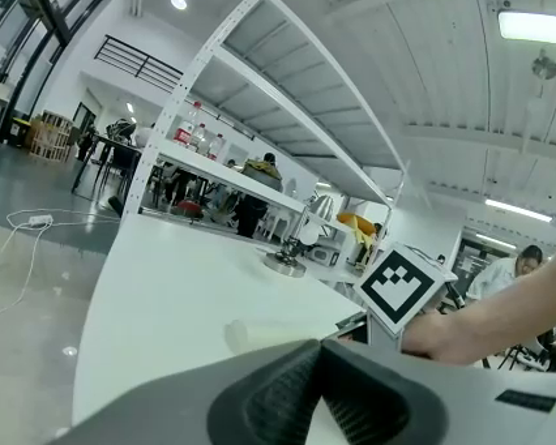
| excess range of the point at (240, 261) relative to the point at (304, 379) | 478 millimetres. |
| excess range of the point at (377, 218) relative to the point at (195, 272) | 3856 millimetres. |
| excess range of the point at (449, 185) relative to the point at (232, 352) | 2868 millimetres. |
